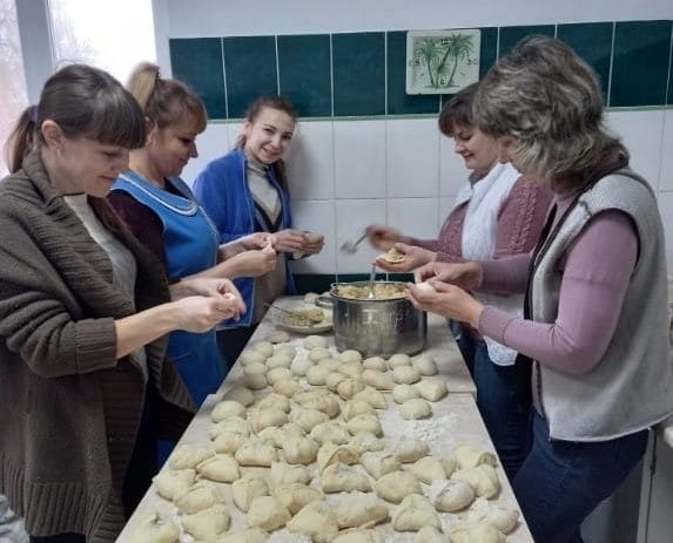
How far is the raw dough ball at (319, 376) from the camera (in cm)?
146.6
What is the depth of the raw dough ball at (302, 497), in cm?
98.4
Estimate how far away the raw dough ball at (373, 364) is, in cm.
151.5
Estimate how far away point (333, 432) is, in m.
1.190
